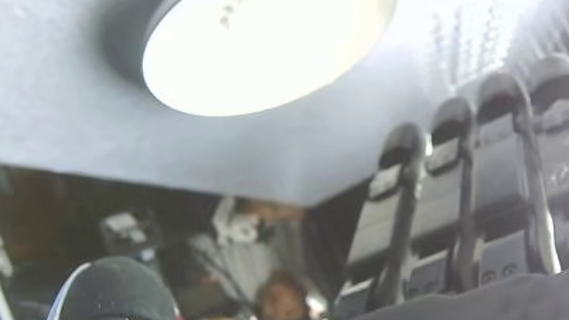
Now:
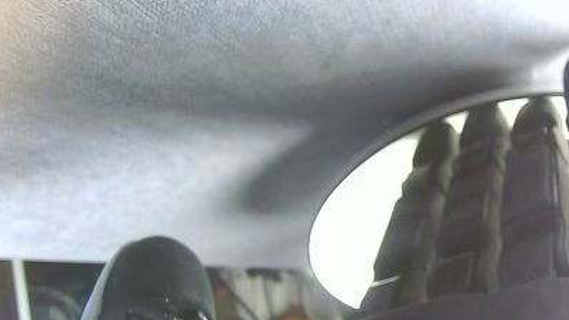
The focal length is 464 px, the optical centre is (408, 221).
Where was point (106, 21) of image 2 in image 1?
out of view
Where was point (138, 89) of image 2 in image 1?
out of view
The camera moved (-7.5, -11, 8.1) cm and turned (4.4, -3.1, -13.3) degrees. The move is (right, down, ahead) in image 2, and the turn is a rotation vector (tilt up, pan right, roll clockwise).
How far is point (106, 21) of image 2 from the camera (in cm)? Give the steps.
Same point in image 1: out of view, so can't triangulate
Depth by eye ≈ 9.4 cm
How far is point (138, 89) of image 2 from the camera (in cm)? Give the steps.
Same point in image 1: out of view, so can't triangulate
Depth by eye ≈ 12.2 cm
